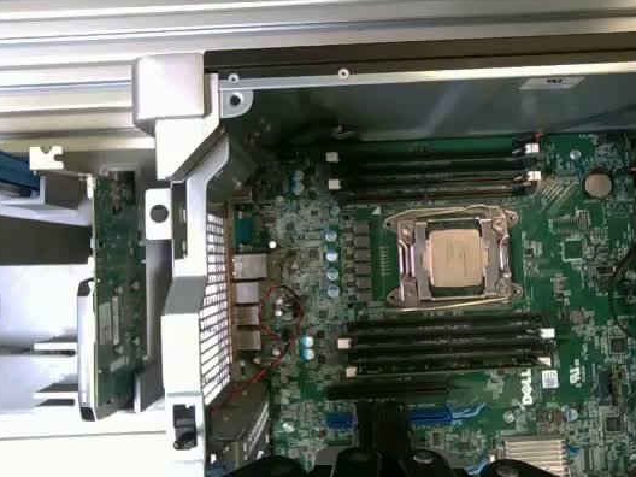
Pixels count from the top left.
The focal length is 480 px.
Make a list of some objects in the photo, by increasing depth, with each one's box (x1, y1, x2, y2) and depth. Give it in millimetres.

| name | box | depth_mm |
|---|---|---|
| green motherboard | [90, 171, 147, 411] | 323 |
| blue plastic part | [410, 407, 453, 426] | 347 |
| blue plastic part | [325, 412, 354, 430] | 354 |
| blue plastic part | [235, 213, 254, 245] | 355 |

